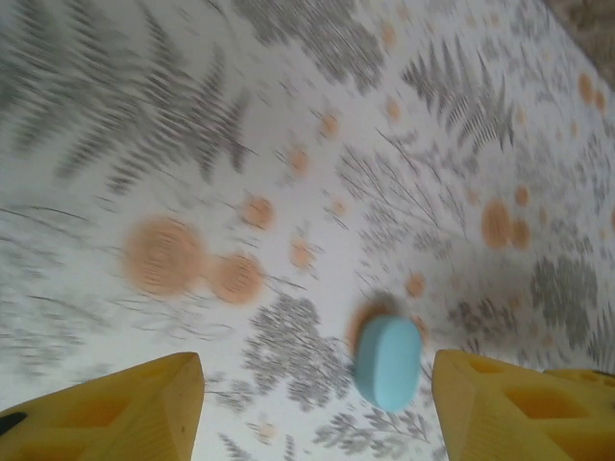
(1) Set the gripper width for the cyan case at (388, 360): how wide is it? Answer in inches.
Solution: 1.8 in.
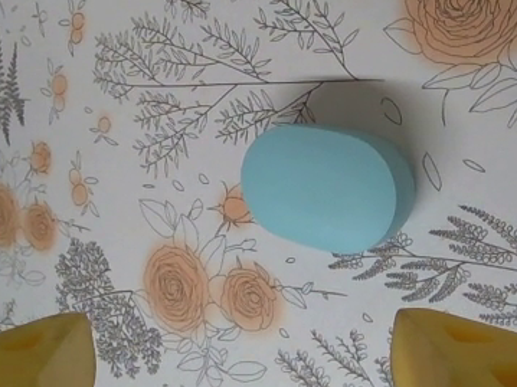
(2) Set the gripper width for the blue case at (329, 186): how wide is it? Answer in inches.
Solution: 1.6 in.
